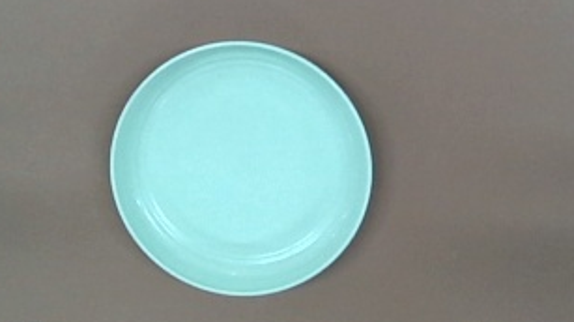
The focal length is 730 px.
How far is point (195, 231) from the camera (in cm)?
57.8
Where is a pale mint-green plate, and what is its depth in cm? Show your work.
Location: (240, 156)
Opposite edges: (111, 168), (371, 168)
Span in pixels = 371 - 111 = 260 px
True span ≈ 20.0 cm
Depth = focal length · true span / span in pixels = 730 · 20.0 / 260 = 56.2 cm
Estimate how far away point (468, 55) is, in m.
0.549
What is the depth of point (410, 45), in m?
0.550
